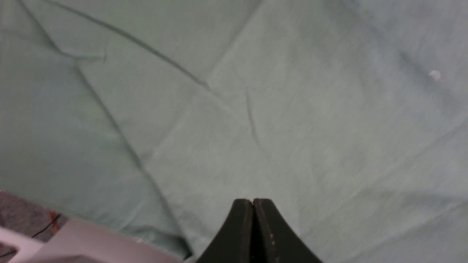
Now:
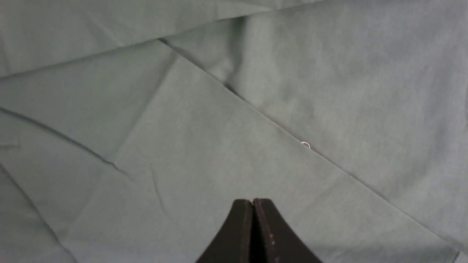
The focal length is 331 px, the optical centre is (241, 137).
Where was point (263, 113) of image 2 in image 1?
[384, 35]
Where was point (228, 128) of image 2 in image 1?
[340, 51]
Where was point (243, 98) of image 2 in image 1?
[363, 17]
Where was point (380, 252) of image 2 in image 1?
out of view
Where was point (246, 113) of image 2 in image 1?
[365, 34]
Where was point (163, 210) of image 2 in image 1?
[256, 140]
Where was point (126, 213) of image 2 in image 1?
[215, 140]
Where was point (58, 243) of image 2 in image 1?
[140, 166]
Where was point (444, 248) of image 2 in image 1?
out of view
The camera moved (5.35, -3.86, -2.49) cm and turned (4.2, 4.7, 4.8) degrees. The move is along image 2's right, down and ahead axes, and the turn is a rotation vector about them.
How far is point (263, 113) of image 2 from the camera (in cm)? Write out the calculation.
Match in image 1: (384, 35)
Lens distortion: small
Without the rotation = (384, 35) rotated by (-4.2, -4.7, -4.8) degrees = (343, 54)
Disparity in x = 343 - 263 = 80 px
Pixels from centre = 343 - 241 = 102 px
Depth = (focal length × move right - pixels from centre × move ahead) / disparity = (331 × 5.35 - 102 × (-2.49)) / 80 = (1770.85 - (-253.98)) / 80 = 2024.83 / 80 = 25.3 cm
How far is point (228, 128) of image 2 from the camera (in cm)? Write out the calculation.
Match in image 1: (340, 51)
Lens distortion: small
Without the rotation = (340, 51) rotated by (-4.2, -4.7, -4.8) degrees = (303, 71)
Disparity in x = 303 - 228 = 75 px
Pixels from centre = 303 - 241 = 62 px
Depth = (focal length × move right - pixels from centre × move ahead) / disparity = (331 × 5.35 - 62 × (-2.49)) / 75 = (1770.85 - (-154.38)) / 75 = 1925.23 / 75 = 25.7 cm
